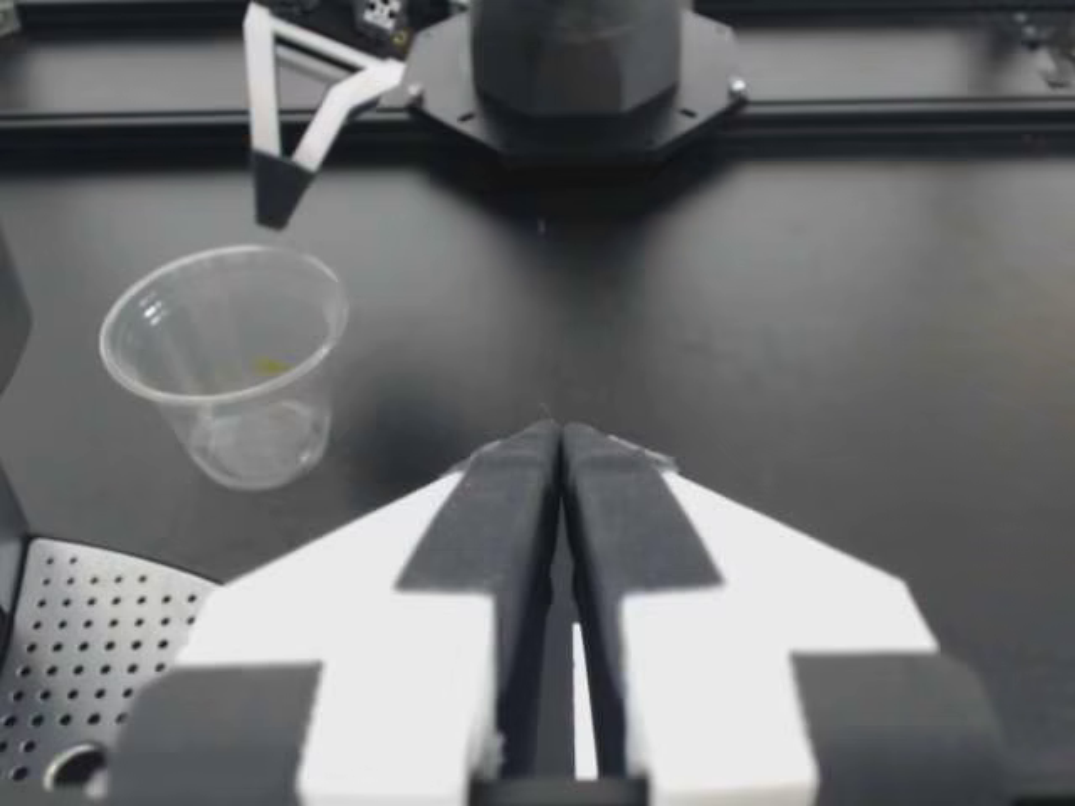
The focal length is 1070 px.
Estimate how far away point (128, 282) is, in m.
0.541
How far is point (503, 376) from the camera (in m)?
0.490
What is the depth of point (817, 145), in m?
0.622
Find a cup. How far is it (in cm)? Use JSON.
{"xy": [225, 336], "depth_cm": 46.4}
